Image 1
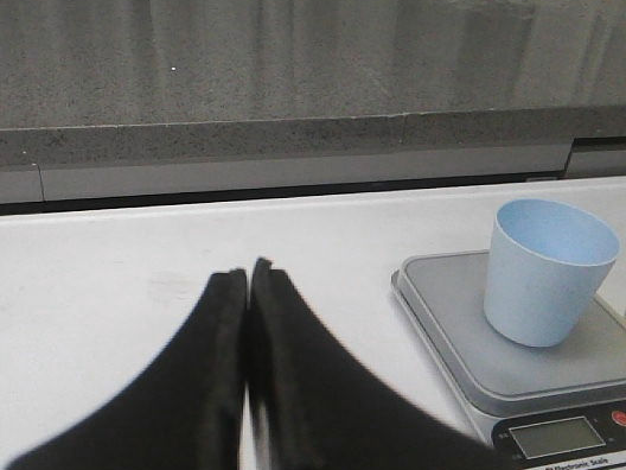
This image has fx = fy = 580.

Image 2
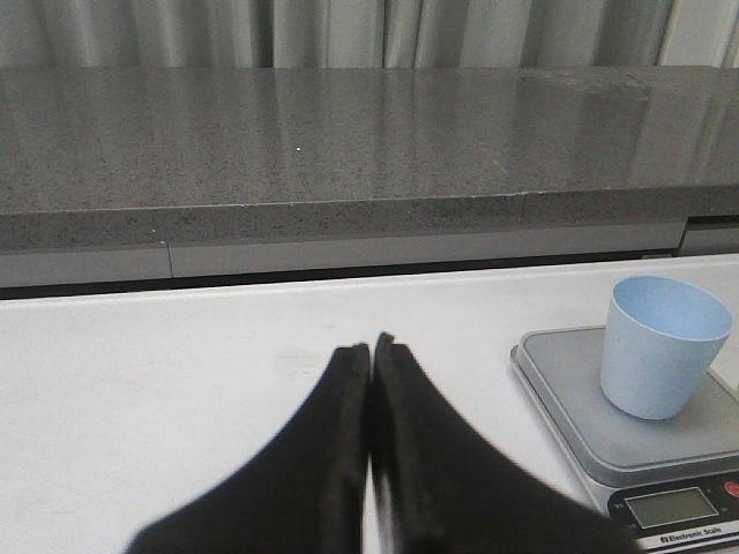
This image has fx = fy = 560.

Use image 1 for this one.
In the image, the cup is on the right.
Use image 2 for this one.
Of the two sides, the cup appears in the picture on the right.
